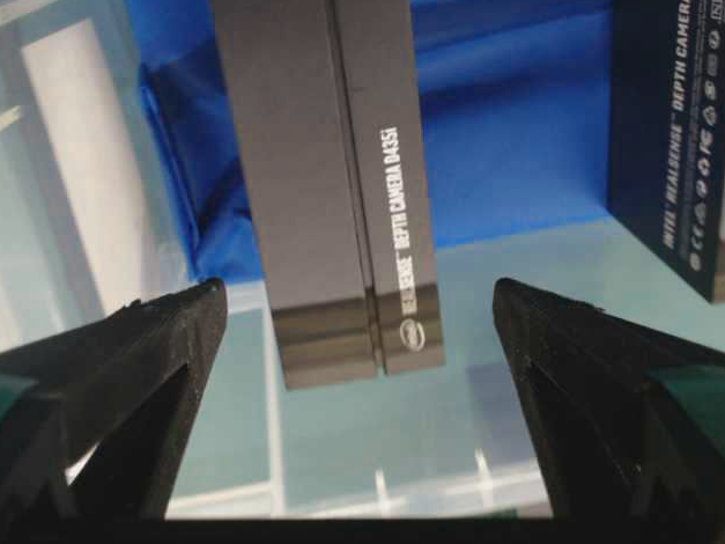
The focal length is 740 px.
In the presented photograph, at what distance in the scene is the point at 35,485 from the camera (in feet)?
0.293

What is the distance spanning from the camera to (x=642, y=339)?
0.116 meters

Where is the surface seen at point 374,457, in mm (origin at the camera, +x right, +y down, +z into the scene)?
(4, 57, 227)

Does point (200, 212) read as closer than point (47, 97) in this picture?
No

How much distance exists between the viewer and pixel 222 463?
231mm

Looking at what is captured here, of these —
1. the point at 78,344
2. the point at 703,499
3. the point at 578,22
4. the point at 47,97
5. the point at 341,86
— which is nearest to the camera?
the point at 703,499

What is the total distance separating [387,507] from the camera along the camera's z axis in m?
0.212

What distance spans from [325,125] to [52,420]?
0.136 meters

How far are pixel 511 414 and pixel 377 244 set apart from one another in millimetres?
71

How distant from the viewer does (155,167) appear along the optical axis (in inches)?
10.96

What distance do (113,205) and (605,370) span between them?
0.167 metres

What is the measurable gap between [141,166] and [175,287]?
50 mm

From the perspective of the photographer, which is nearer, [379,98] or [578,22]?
[379,98]

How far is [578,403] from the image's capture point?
4.54 inches

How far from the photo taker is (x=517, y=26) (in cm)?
29.6

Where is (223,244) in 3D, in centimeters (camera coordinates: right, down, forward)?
(-6.0, -1.2, 31.9)

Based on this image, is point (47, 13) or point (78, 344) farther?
point (47, 13)

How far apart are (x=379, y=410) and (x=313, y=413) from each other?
0.022 m

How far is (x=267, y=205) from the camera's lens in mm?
218

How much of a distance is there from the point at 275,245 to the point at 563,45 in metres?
0.158

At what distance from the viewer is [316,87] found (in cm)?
20.6

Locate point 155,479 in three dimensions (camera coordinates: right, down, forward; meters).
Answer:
(-0.036, 0.036, 0.128)

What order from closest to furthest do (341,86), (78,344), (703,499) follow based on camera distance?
(703,499) < (78,344) < (341,86)
